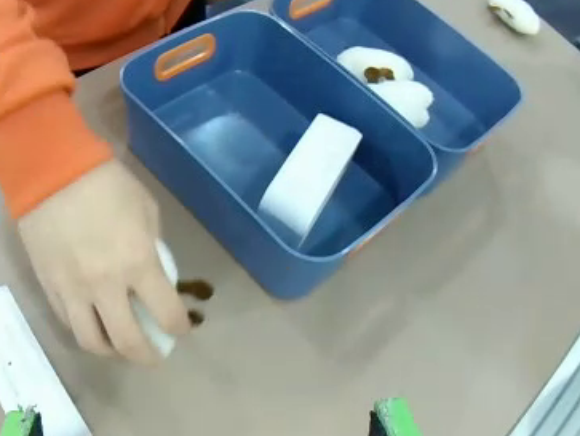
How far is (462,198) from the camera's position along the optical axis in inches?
26.09

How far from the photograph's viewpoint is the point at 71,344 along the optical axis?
1.527 feet

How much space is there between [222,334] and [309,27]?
43.1 cm

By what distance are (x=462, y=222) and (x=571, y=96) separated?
1.257ft

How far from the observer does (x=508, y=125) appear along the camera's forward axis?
2.480ft

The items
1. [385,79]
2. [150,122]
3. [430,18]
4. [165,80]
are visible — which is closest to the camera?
[150,122]

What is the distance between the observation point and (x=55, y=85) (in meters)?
0.360

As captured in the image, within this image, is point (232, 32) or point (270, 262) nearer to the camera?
point (270, 262)

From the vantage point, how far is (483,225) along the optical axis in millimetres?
648

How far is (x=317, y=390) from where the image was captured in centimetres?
49.8

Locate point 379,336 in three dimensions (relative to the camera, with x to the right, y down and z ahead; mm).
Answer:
(87, 111, 541)

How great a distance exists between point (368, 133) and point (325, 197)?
0.429ft

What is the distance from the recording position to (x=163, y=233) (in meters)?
0.545

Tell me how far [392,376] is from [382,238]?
0.148 metres

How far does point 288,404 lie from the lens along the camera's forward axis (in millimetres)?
485

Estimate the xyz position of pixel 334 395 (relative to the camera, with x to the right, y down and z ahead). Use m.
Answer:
(0.042, 0.156, 0.499)

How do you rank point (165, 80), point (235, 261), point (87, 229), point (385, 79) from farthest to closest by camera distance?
point (385, 79) > point (165, 80) > point (235, 261) > point (87, 229)

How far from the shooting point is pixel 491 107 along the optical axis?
2.312 ft

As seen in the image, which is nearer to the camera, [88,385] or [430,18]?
[88,385]

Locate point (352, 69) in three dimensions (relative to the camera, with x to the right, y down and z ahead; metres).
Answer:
(0.075, -0.174, 0.665)

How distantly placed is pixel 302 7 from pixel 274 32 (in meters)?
0.102

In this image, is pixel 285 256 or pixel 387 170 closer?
pixel 285 256

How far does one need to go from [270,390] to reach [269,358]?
2.9cm
